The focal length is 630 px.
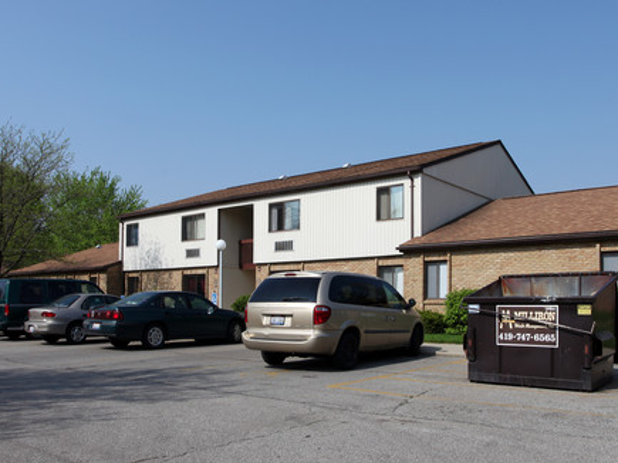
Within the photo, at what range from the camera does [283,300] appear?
11841 mm

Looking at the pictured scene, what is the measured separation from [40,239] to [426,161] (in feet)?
81.0

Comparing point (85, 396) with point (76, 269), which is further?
point (76, 269)

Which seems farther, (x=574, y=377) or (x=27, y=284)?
(x=27, y=284)

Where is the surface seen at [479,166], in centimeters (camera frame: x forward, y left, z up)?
(2773, -762, 289)

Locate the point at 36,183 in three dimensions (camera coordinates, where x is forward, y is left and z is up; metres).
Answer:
(35.31, 14.57, 2.54)

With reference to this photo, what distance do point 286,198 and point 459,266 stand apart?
9.86 metres

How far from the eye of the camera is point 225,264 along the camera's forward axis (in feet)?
106

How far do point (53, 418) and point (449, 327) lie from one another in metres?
15.0

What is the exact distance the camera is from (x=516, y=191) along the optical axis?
31.3 metres

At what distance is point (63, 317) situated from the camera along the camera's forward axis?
19.2 metres

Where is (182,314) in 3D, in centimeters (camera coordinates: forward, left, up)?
(1735, 339, -225)

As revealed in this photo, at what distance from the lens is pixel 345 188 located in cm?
2631

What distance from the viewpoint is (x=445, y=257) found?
22454 mm

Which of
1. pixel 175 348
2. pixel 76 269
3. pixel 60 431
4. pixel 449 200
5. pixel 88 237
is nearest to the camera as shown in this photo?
pixel 60 431

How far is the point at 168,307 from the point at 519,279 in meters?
9.79

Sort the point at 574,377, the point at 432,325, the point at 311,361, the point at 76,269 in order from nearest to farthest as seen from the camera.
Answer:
1. the point at 574,377
2. the point at 311,361
3. the point at 432,325
4. the point at 76,269

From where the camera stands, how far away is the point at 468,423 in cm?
681

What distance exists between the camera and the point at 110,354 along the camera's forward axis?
15.8m

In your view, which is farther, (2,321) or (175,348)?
(2,321)

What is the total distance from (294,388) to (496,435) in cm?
395

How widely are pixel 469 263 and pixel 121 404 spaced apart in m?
15.5

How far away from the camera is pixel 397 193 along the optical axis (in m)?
24.6
